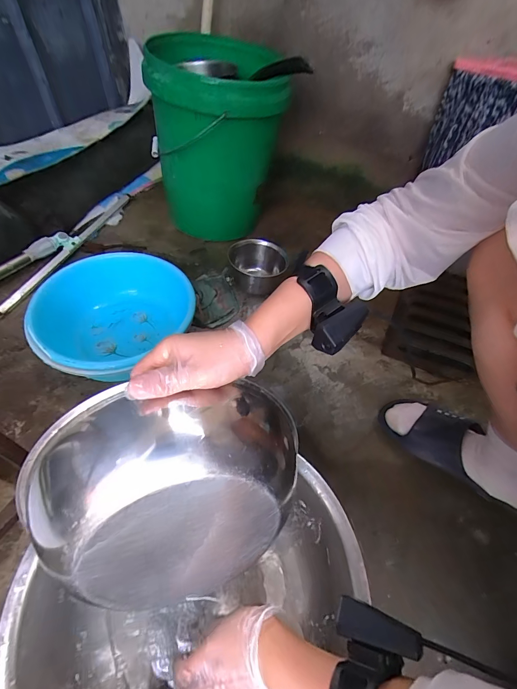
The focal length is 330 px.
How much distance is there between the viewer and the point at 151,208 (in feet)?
3.270

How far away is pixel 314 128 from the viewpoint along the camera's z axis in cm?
104.2

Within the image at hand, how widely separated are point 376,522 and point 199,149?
2.656 feet

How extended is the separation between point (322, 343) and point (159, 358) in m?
0.164

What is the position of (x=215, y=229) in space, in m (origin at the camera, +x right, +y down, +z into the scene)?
(-0.134, -0.358, 1.018)

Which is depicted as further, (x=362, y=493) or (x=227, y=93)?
(x=227, y=93)

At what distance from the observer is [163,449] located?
12.27 inches

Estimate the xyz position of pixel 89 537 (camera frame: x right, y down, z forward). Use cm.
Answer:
(-13.9, 15.9, 27.0)

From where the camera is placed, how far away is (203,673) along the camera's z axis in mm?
347

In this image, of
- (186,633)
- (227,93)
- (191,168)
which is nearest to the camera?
(186,633)

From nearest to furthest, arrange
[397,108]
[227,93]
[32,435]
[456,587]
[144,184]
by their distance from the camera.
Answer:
[456,587], [32,435], [227,93], [397,108], [144,184]

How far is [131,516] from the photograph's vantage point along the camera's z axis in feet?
0.902

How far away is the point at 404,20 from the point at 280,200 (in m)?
0.512

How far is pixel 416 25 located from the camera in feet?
2.459

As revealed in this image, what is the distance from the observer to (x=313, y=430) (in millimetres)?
605

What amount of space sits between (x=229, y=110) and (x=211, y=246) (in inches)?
12.97

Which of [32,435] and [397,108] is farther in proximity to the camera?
[397,108]

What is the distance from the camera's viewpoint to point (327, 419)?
623mm

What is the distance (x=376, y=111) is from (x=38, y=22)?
87.0 cm

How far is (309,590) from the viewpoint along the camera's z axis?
1.357ft

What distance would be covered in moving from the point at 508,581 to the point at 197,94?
3.203 feet

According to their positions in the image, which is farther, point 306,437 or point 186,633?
point 306,437

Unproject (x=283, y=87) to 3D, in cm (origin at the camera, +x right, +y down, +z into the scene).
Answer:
(5.4, -55.3, 70.4)
